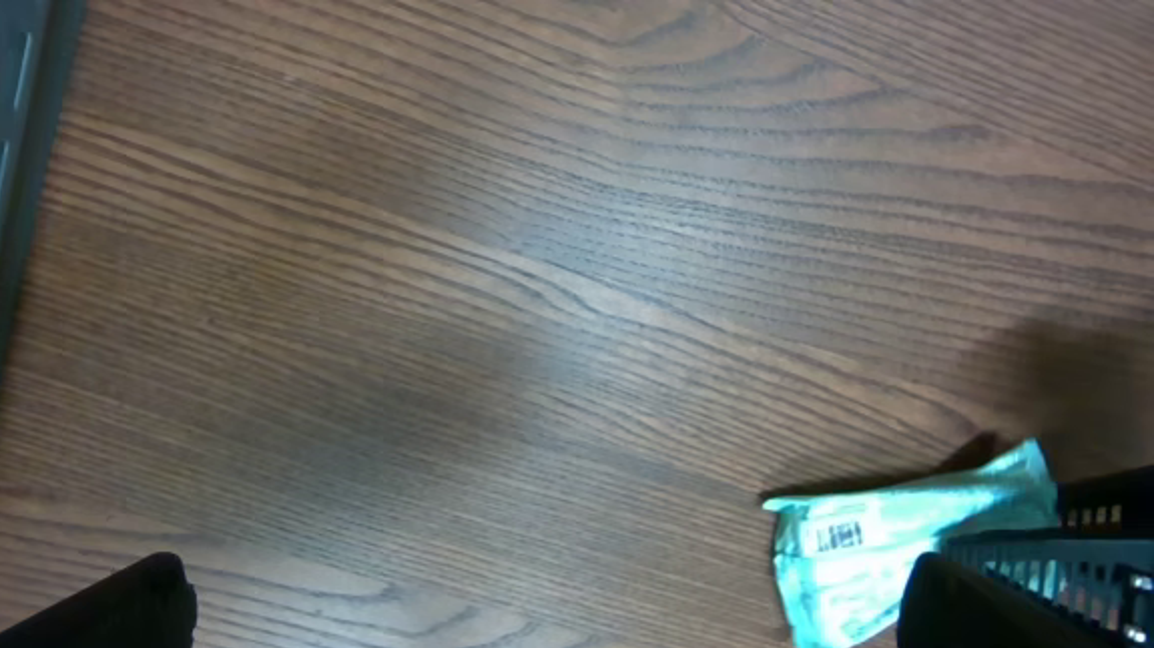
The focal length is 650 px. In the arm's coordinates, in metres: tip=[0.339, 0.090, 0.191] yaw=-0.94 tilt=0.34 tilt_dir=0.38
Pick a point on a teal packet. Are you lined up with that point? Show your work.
Teal packet: at (853, 538)
Going straight down, the gripper lands at: (474, 383)
Error right in the picture: about 0.179 m
Error up in the picture: about -0.072 m
Picture right, in the arm's axes = (cos(yaw), sin(yaw)) = (cos(-0.94), sin(-0.94)) = (0.590, -0.808)
Picture up, in the arm's axes = (-sin(yaw), cos(yaw)) = (0.808, 0.590)
Move = error right * picture right + error up * picture up = 0.179 * (0.590, -0.808) + (-0.072) * (0.808, 0.590) = (0.047, -0.187) m
Goal = tip + move = (0.339, 0.090) + (0.047, -0.187) = (0.386, -0.097) m
Length of the move = sqrt(0.047^2 + (-0.187)^2) = 0.193 m
Lined up (within 0.02 m)? 0.193 >= 0.02, so no
